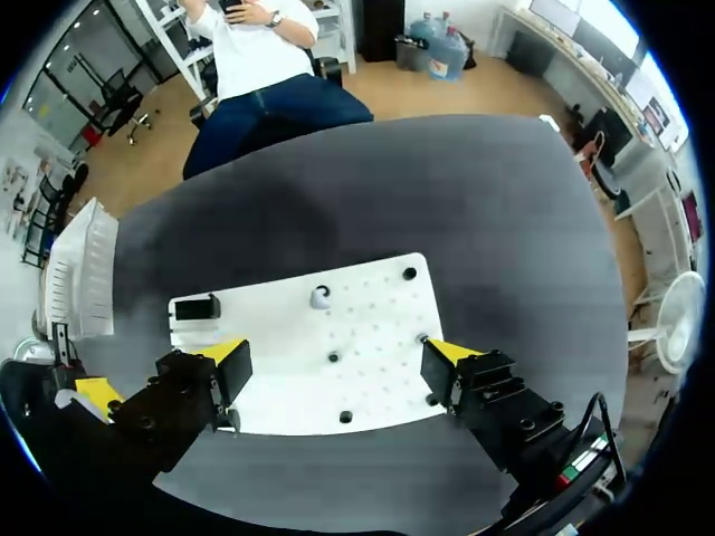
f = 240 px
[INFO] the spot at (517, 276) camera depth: 8.2 inches
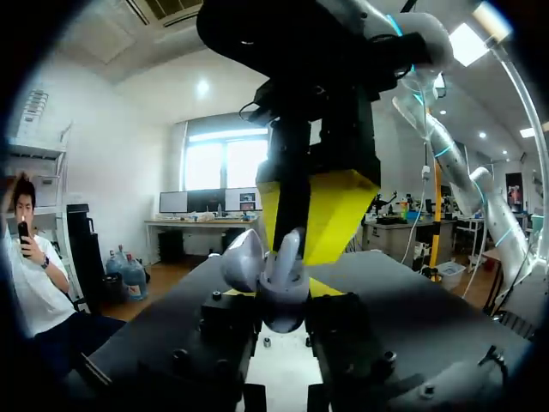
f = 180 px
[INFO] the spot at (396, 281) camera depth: 14.9 inches
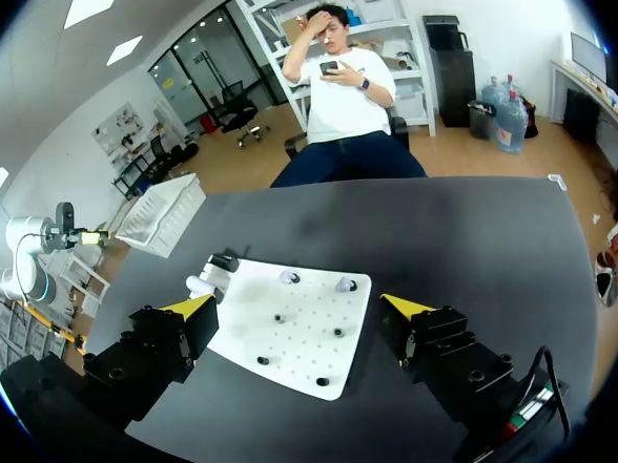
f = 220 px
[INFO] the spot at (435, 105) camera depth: 65.6 inches
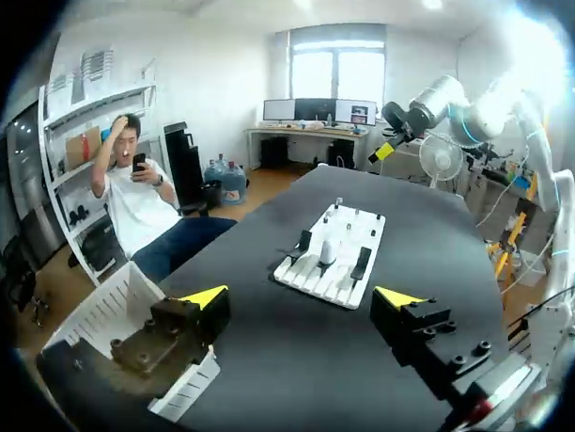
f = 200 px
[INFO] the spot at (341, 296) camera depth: 11.3 inches
